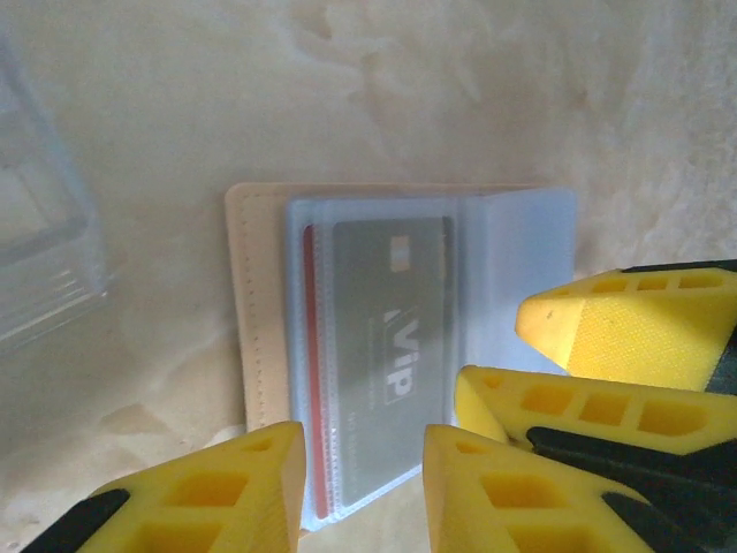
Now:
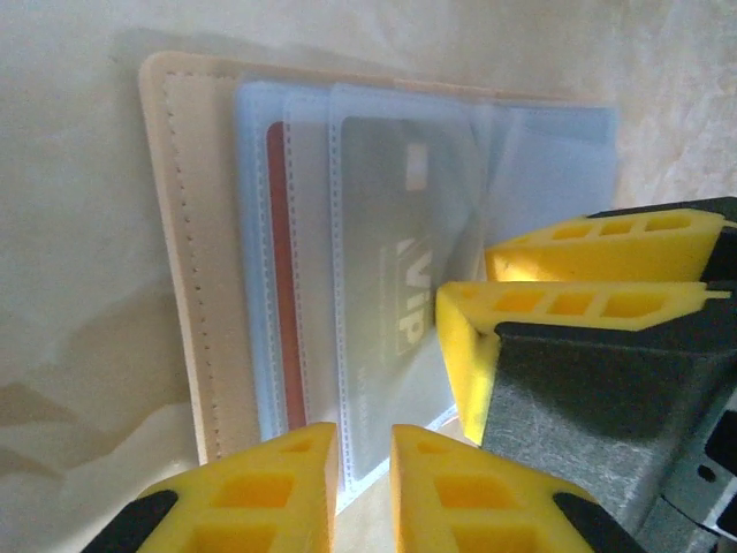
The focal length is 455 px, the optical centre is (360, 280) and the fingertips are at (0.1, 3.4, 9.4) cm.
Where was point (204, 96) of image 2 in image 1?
[266, 209]
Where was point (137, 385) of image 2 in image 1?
[212, 409]
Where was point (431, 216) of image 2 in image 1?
[415, 290]
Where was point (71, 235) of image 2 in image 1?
[177, 303]
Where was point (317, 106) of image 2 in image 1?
[333, 212]
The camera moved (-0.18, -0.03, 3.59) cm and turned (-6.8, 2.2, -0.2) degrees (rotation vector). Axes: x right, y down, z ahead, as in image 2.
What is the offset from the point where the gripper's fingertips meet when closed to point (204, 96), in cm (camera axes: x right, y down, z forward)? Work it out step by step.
Same point in image 1: (266, 209)
Lens distortion: small
Corrected for the turn = (266, 209) rotated by (6.8, -2.2, 0.2) degrees = (245, 151)
Parallax in y = 151 - 96 = 55 px
Pixels from centre = 151 - 280 = -129 px
Depth = (focal length * move down - pixels from centre * move ahead) / parallax = (455 * (-0.03) - (-129) * 3.59) / 55 = (-13.65 - (-463.11)) / 55 = 449.46 / 55 = 8.2 cm
Right of the camera = (x - centre x) * depth / focal length = (204 - 360) * 8.2 / 455 = -2.8 cm
Down from the camera = (y - centre y) * depth / focal length = (96 - 280) * 8.2 / 455 = -3.3 cm
Offset = (right, down, depth) - fingertips = (-2.8, -3.3, 8.2) - (0.1, 3.4, 9.4) = (-2.9, -6.7, -1.2) cm
Would closing now pinch that exact spot? no
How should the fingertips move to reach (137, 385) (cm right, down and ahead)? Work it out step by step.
Same point in image 1: (212, 409)
Lens distortion: small
Corrected for the turn = (212, 409) rotated by (6.8, -2.2, 0.2) degrees = (196, 353)
Parallax in x = 196 - 137 = 59 px
Pixels from centre = 196 - 360 = -164 px
Depth = (focal length * move right - pixels from centre * move ahead) / parallax = (455 * (-0.18) - (-164) * 3.59) / 59 = (-81.9 - (-588.76)) / 59 = 506.86 / 59 = 8.6 cm
Right of the camera = (x - centre x) * depth / focal length = (137 - 360) * 8.6 / 455 = -4.2 cm
Down from the camera = (y - centre y) * depth / focal length = (385 - 280) * 8.6 / 455 = 2.0 cm
Offset = (right, down, depth) - fingertips = (-4.2, 2.0, 8.6) - (0.1, 3.4, 9.4) = (-4.3, -1.4, -0.8) cm
Would closing now pinch that exact spot? maybe
